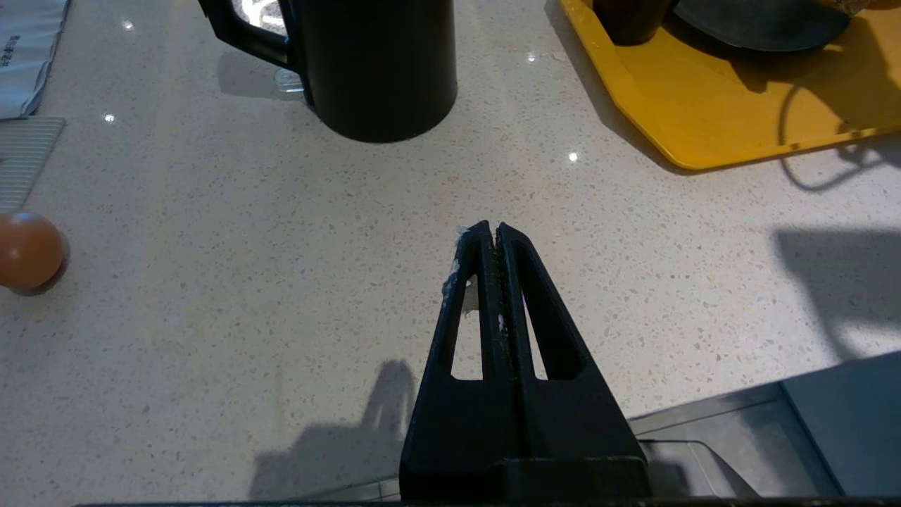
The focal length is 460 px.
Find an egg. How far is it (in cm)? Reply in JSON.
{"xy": [28, 251], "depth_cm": 30.5}
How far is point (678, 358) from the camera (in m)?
0.307
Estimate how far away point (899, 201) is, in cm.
36.9
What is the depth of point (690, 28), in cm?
46.3
